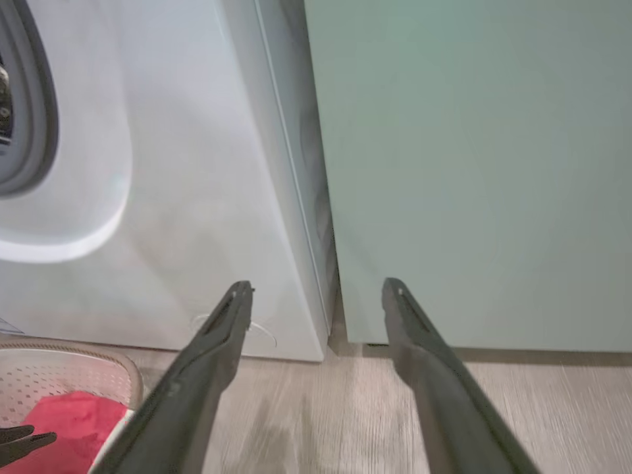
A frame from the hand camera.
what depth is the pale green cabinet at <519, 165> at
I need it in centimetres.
20.1 cm
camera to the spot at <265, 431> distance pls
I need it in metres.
0.413 m
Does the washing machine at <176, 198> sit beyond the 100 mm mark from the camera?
yes
